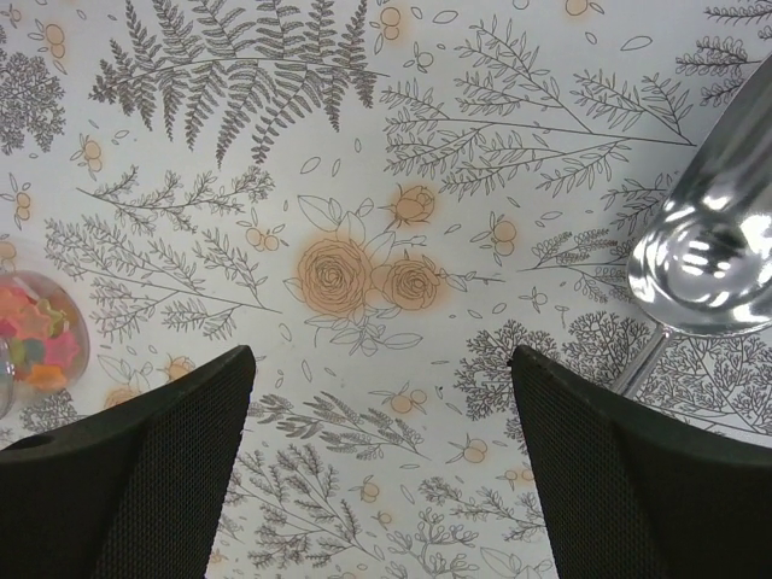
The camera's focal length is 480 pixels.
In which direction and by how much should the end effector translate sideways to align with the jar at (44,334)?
Left by 19.4 cm
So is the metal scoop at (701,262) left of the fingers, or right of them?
Right
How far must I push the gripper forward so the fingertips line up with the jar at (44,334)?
7.2 cm
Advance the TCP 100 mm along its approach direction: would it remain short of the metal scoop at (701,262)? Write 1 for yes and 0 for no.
0
